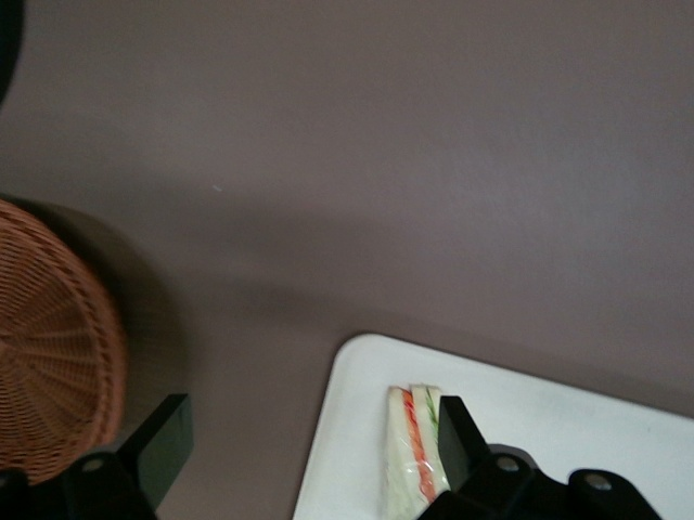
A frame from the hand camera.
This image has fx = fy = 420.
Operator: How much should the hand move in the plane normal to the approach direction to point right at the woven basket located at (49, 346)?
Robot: left: 259 mm and down: 56 mm
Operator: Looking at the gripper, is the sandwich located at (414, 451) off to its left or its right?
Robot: right
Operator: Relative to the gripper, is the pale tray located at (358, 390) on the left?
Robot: no
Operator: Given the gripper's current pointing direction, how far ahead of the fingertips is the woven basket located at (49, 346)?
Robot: approx. 210 mm
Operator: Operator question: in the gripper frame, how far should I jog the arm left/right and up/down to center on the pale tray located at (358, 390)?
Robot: right: 21 mm and down: 96 mm
